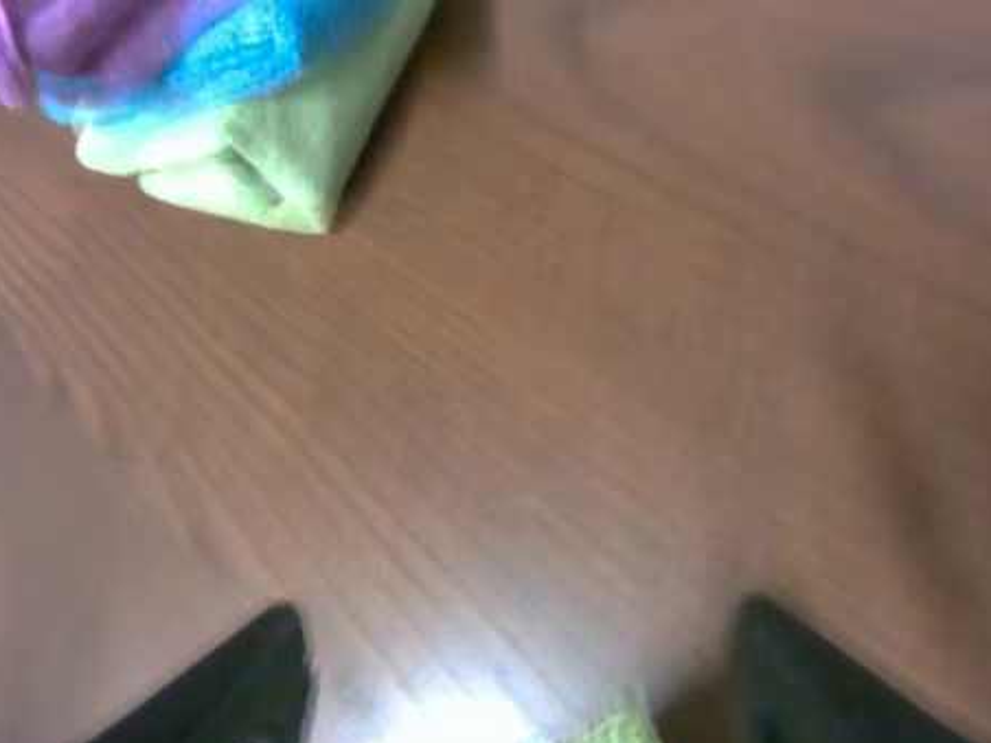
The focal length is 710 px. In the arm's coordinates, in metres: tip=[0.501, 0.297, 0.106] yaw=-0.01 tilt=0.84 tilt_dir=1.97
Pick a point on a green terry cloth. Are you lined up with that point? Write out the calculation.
Green terry cloth: at (246, 163)
Where the gripper would land if lowered vertically: (678, 643)
Error right in the image ≈ -0.155 m
Error up in the image ≈ 0.180 m
Image right, in the arm's axes = (cos(yaw), sin(yaw)) = (cos(-0.01), sin(-0.01)) = (1.000, -0.010)
Image up, in the arm's axes = (-sin(yaw), cos(yaw)) = (0.010, 1.000)
Move = error right * image right + error up * image up = -0.155 * (1.000, -0.010) + 0.180 * (0.010, 1.000) = (-0.153, 0.182) m
New position = tip + move = (0.501, 0.297) + (-0.153, 0.182) = (0.348, 0.479) m
Distance to move = sqrt((-0.153)^2 + 0.182^2) = 0.238 m
Lined up (within 0.02 m)? 0.238 >= 0.02, so no
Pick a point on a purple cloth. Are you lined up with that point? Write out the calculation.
Purple cloth: at (115, 40)
Where the gripper would land if lowered vertically: (678, 643)
Error right in the image ≈ -0.164 m
Error up in the image ≈ 0.196 m
Image right, in the arm's axes = (cos(yaw), sin(yaw)) = (cos(-0.01), sin(-0.01)) = (1.000, -0.010)
Image up, in the arm's axes = (-sin(yaw), cos(yaw)) = (0.010, 1.000)
Move = error right * image right + error up * image up = -0.164 * (1.000, -0.010) + 0.196 * (0.010, 1.000) = (-0.162, 0.198) m
New position = tip + move = (0.501, 0.297) + (-0.162, 0.198) = (0.339, 0.495) m
Distance to move = sqrt((-0.162)^2 + 0.198^2) = 0.256 m
Lined up (within 0.02 m)? 0.256 >= 0.02, so no
